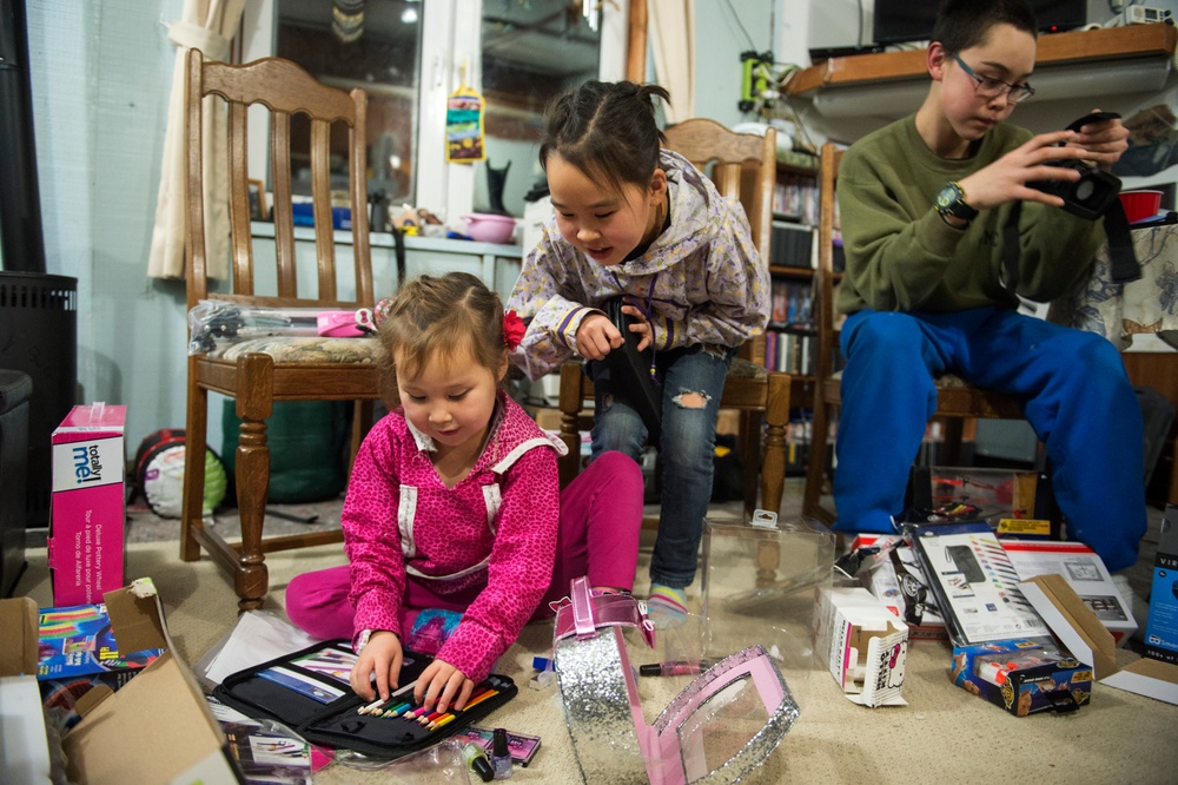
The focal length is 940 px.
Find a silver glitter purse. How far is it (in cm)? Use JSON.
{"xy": [679, 724], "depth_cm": 105.9}
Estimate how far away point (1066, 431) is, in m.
1.615
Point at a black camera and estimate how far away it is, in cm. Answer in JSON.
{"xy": [1089, 182], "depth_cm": 157.2}
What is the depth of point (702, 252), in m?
1.516
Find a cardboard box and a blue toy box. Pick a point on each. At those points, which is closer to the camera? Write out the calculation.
Cardboard box: at (88, 505), depth: about 140.6 cm
Blue toy box: at (1023, 675), depth: about 126.4 cm
Compare the depths: 126.4 < 140.6
Closer: blue toy box
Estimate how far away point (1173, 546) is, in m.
1.413
